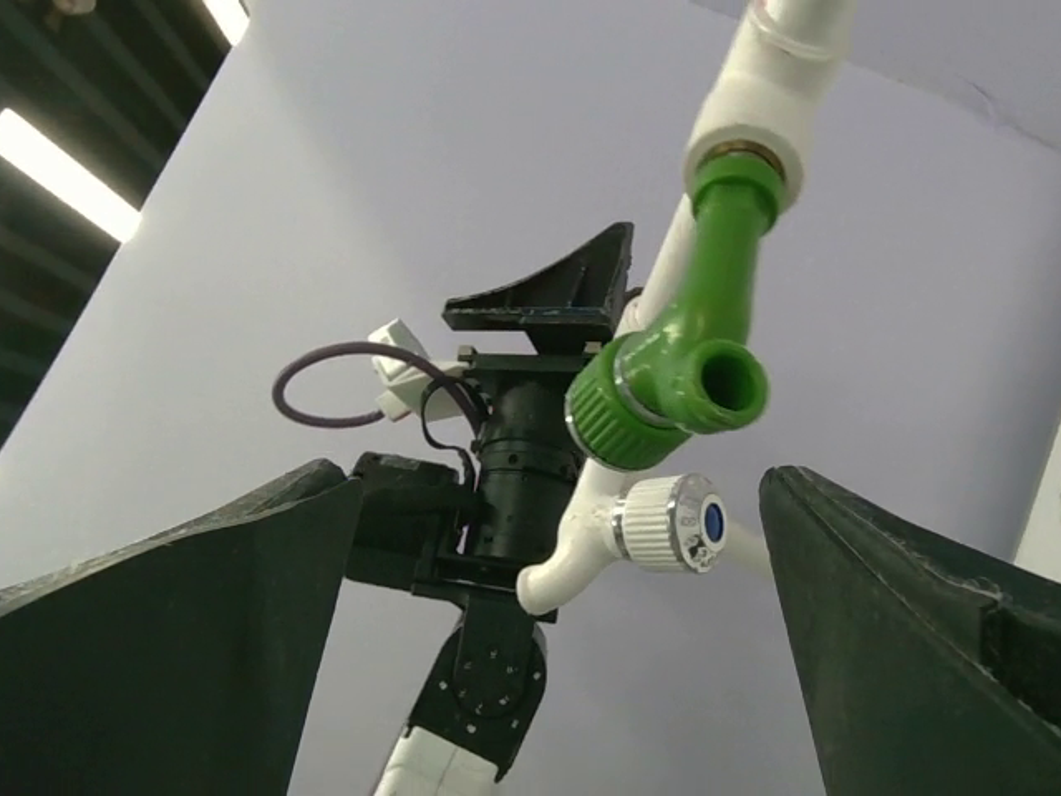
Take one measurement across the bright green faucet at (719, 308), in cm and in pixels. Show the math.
Actual size: about 9.3 cm
Edges: (624, 470), (783, 200)
Size in the image = sqrt((783 - 624)^2 + (470 - 200)^2) = 313 px
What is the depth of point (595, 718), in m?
0.643
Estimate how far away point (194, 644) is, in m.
0.085
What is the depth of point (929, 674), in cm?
8.2
